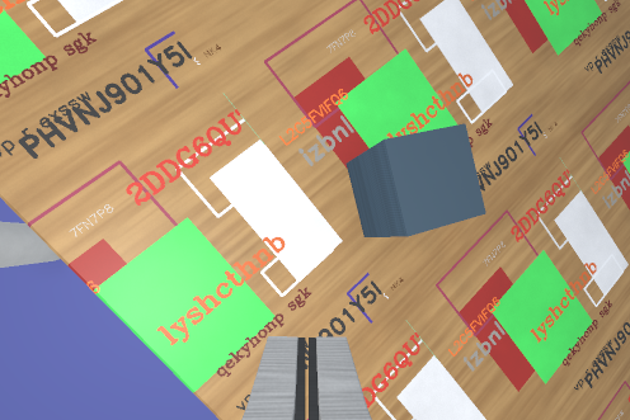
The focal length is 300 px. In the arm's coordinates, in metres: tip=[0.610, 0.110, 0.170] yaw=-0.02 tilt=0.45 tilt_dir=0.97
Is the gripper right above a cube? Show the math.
Cube: at (415, 183)
Going straight down, the gripper lands at: (267, 297)
Gap right in the picture ≈ 0.073 m
Gap up in the picture ≈ 0.067 m
Picture right, in the arm's axes = (cos(yaw), sin(yaw)) = (cos(-0.02), sin(-0.02)) = (1.000, -0.020)
Picture up, in the arm's axes = (-sin(yaw), cos(yaw)) = (0.020, 1.000)
Move = gap right · picture right + gap up · picture up = 0.073 · (1.000, -0.020) + 0.067 · (0.020, 1.000) = (0.074, 0.066) m
New position = tip + move = (0.610, 0.110) + (0.074, 0.066) = (0.684, 0.176) m
Length of the move = √(0.074² + 0.066²) = 0.099 m
Lined up (within 0.02 m)? 0.099 ≥ 0.02, so no
